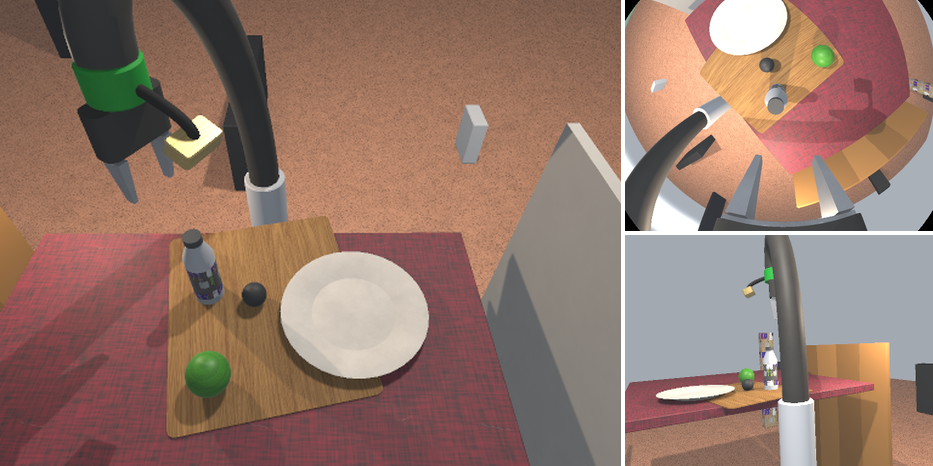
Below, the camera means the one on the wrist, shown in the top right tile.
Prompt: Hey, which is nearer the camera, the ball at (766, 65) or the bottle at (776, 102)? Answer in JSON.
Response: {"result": "bottle"}

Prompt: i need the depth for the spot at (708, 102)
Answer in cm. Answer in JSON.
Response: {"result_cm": 40.4}

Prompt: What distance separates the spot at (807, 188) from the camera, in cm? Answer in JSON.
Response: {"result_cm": 43.5}

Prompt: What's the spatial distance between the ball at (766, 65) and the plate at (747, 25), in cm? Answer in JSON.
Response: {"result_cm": 15.6}

